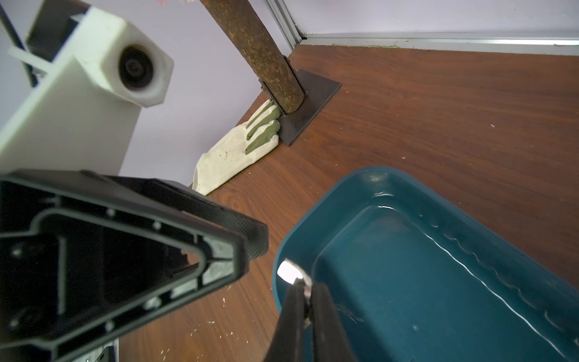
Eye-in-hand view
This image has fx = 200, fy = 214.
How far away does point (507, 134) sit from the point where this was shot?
about 0.215 meters
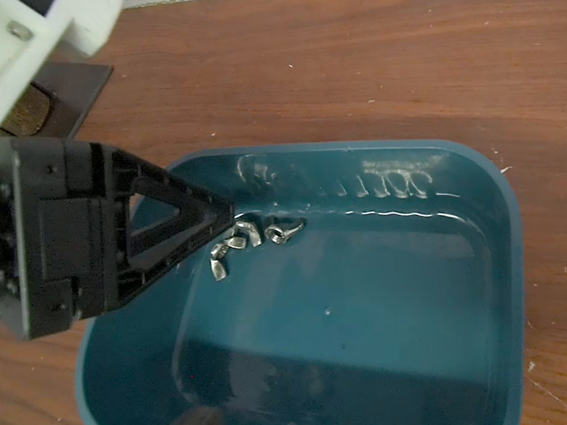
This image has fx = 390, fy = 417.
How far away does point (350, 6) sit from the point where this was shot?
about 0.390 meters
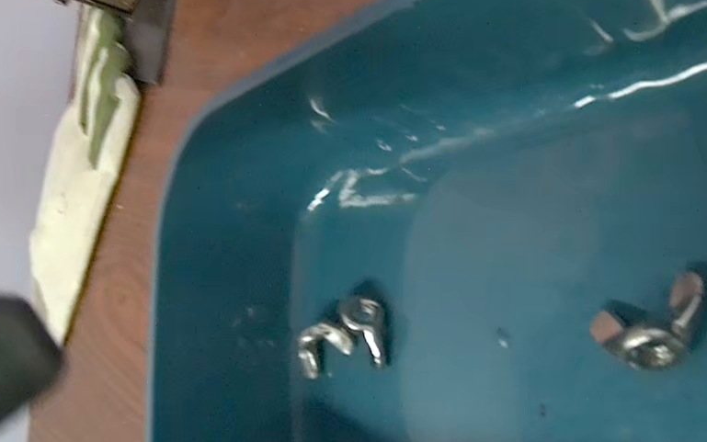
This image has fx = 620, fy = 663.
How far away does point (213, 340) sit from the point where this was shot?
about 0.243 meters
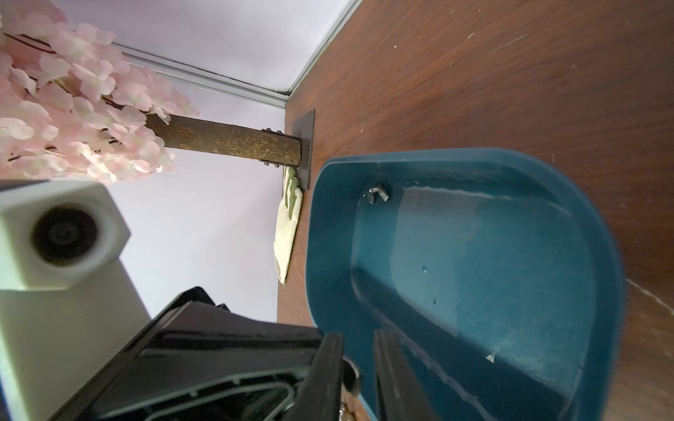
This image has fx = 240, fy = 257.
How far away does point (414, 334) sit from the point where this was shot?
about 0.209 meters
